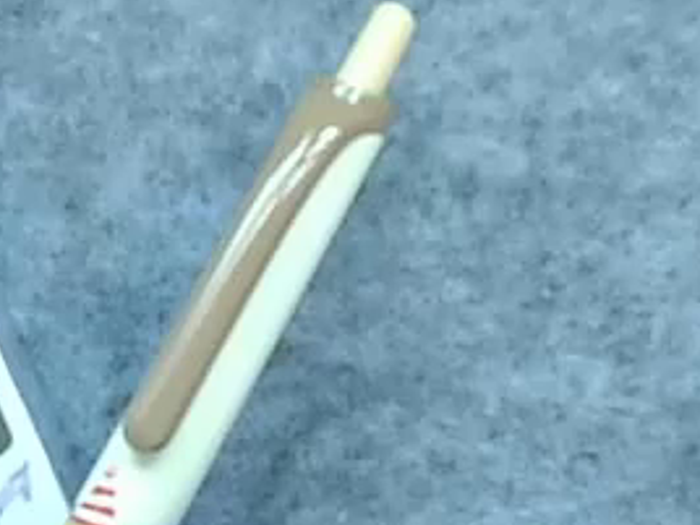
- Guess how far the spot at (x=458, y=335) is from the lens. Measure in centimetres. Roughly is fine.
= 14
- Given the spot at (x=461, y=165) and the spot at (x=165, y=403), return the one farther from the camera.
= spot at (x=461, y=165)
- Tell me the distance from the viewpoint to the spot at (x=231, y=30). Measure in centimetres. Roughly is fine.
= 15
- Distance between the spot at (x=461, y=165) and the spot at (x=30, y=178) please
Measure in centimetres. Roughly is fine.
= 5
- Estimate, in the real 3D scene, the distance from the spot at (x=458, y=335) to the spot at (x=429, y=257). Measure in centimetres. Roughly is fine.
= 1
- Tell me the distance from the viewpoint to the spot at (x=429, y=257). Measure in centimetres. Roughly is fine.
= 14
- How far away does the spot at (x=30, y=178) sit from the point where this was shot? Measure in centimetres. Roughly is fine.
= 15
